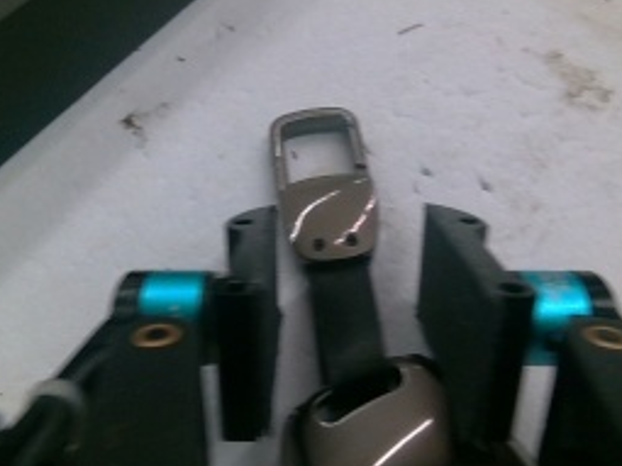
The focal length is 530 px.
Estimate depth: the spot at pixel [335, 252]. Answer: 9.9 centimetres
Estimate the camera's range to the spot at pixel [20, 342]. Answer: 10.8 centimetres
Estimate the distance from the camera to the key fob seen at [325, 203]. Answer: 10.5 centimetres
